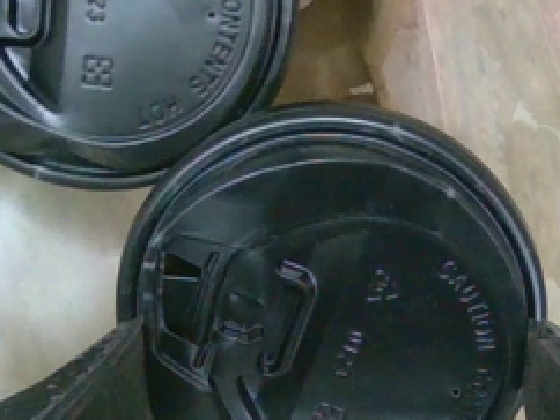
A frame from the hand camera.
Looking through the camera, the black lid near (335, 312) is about 14.0cm away.
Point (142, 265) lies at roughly 14.0cm from the camera.
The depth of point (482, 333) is 13.9cm.
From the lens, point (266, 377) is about 14.2cm away.
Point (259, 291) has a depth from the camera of 14.0cm.
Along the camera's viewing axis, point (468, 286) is 13.8cm out.
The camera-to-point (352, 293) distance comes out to 14.0cm.
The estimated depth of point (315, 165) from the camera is 13.5cm.
